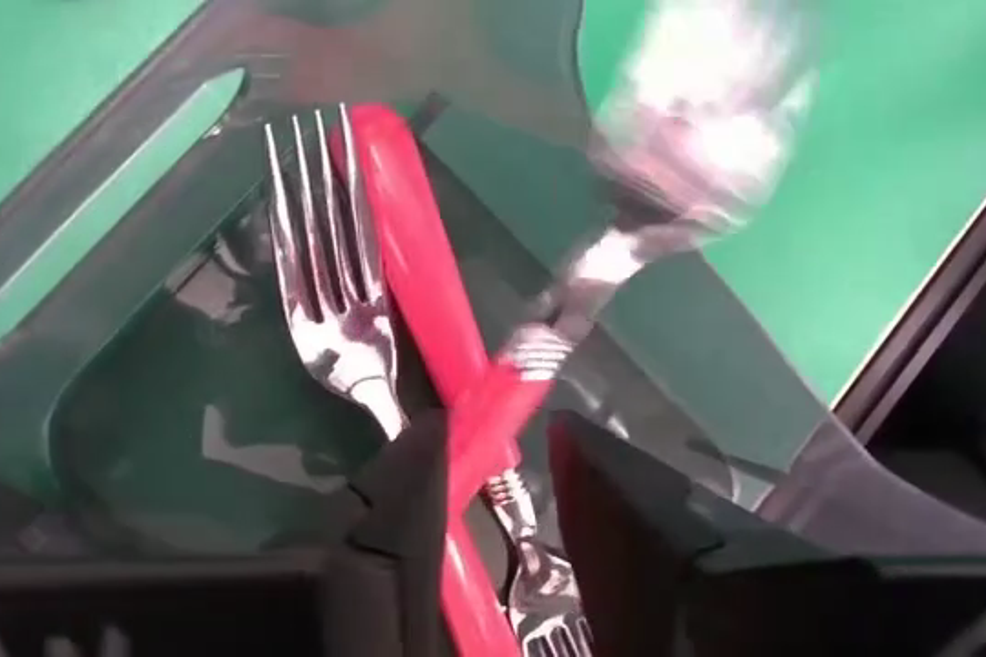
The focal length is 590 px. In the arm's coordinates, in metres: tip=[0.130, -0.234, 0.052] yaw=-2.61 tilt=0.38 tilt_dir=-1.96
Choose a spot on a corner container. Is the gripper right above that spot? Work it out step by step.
Corner container: pixel (73, 382)
Going straight down, the gripper lands at: (439, 393)
Error right in the picture ≈ -0.086 m
Error up in the picture ≈ 0.004 m
Picture right, in the arm's axes = (cos(yaw), sin(yaw)) = (cos(-2.61), sin(-2.61)) = (-0.862, -0.507)
Picture up, in the arm's axes = (-sin(yaw), cos(yaw)) = (0.507, -0.862)
Move = error right × picture right + error up × picture up = -0.086 × (-0.862, -0.507) + 0.004 × (0.507, -0.862) = (0.076, 0.040) m
Goal = tip + move = (0.130, -0.234) + (0.076, 0.040) = (0.206, -0.194) m
Distance to move = √(0.076² + 0.040²) = 0.086 m
Lined up (within 0.02 m)? 0.086 ≥ 0.02, so no
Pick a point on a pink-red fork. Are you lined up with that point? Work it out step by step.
Pink-red fork: pixel (411, 274)
Going straight down, the gripper lands at: (439, 393)
Error right in the picture ≈ -0.007 m
Error up in the picture ≈ 0.030 m
Picture right, in the arm's axes = (cos(yaw), sin(yaw)) = (cos(-2.61), sin(-2.61)) = (-0.862, -0.507)
Picture up, in the arm's axes = (-sin(yaw), cos(yaw)) = (0.507, -0.862)
Move = error right × picture right + error up × picture up = -0.007 × (-0.862, -0.507) + 0.030 × (0.507, -0.862) = (0.021, -0.022) m
Goal = tip + move = (0.130, -0.234) + (0.021, -0.022) = (0.151, -0.256) m
Distance to move = √(0.021² + (-0.022)²) = 0.030 m
Lined up (within 0.02 m)? 0.030 ≥ 0.02, so no
